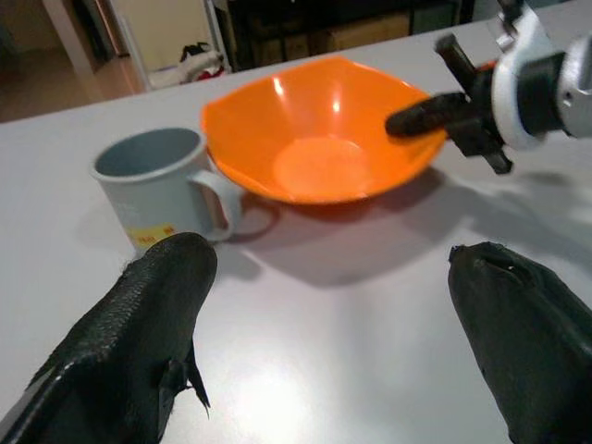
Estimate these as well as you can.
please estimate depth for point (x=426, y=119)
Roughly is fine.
Roughly 289 millimeters.
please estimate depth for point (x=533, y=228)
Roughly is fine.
Roughly 280 millimeters.
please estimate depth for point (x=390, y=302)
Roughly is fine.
Roughly 244 millimeters.
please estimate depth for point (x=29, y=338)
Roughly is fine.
Roughly 259 millimeters.
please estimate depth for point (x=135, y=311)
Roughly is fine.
Roughly 64 millimeters.
